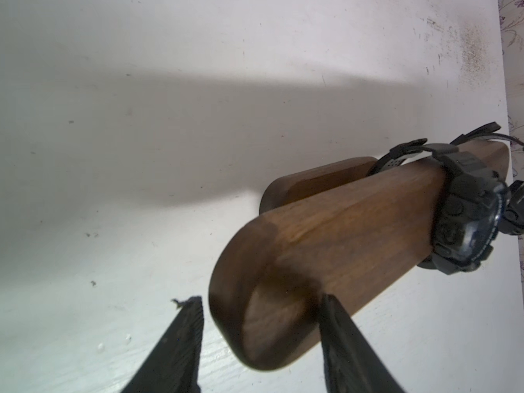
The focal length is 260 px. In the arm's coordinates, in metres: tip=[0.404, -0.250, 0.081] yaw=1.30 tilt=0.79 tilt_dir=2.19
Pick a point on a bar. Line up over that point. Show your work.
Bar: pixel (338, 230)
Spot straight below the gripper: (263, 308)
Offset right in the picture ≈ 0.024 m
Offset up in the picture ≈ 0.026 m
Picture right, in the arm's axes = (cos(yaw), sin(yaw)) = (cos(1.30), sin(1.30)) = (0.267, 0.964)
Picture up, in the arm's axes = (-sin(yaw), cos(yaw)) = (-0.964, 0.267)
Move = offset right × picture right + offset up × picture up = 0.024 × (0.267, 0.964) + 0.026 × (-0.964, 0.267) = (-0.019, 0.030) m
Target = tip + move = (0.404, -0.250) + (-0.019, 0.030) = (0.385, -0.220) m
Length of the move = √((-0.019)² + 0.030²) = 0.036 m
Lined up before moving (within 0.02 m)? 0.036 ≥ 0.02, so no
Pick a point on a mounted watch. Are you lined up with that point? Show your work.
Mounted watch: pixel (468, 212)
Spot straight below the gripper: (263, 308)
Offset right in the picture ≈ 0.108 m
Offset up in the picture ≈ 0.029 m
Picture right, in the arm's axes = (cos(yaw), sin(yaw)) = (cos(1.30), sin(1.30)) = (0.267, 0.964)
Picture up, in the arm's axes = (-sin(yaw), cos(yaw)) = (-0.964, 0.267)
Move = offset right × picture right + offset up × picture up = 0.108 × (0.267, 0.964) + 0.029 × (-0.964, 0.267) = (0.001, 0.112) m
Target = tip + move = (0.404, -0.250) + (0.001, 0.112) = (0.405, -0.138) m
Length of the move = √(0.001² + 0.112²) = 0.112 m
Lined up (within 0.02 m)? 0.112 ≥ 0.02, so no
